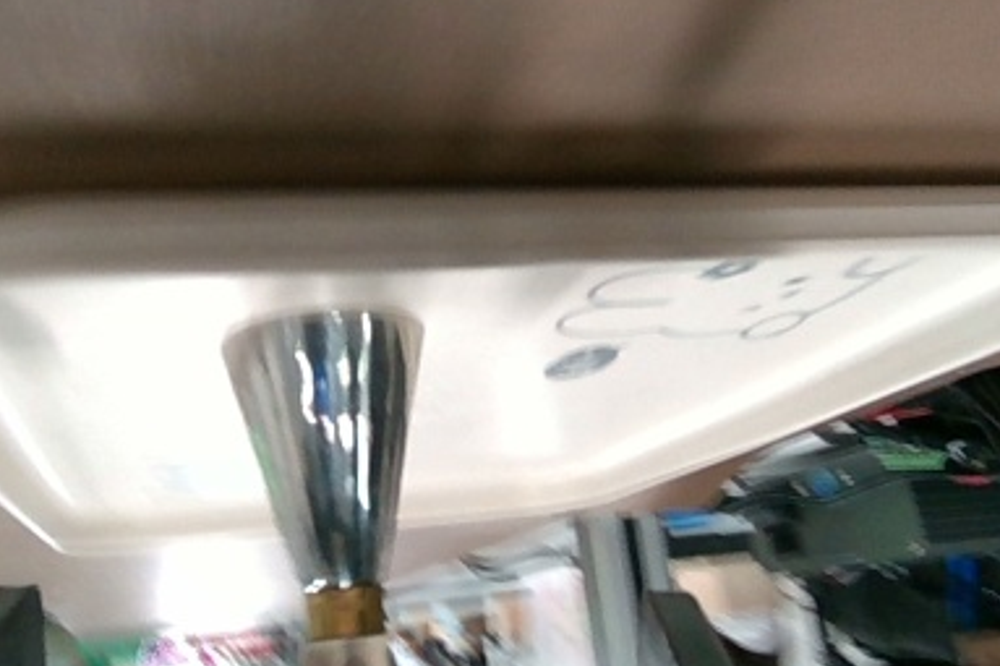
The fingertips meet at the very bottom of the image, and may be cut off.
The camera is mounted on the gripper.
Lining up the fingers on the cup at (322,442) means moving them 0.004 meters left and 0.029 meters up.
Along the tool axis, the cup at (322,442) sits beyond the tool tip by 0.020 meters.
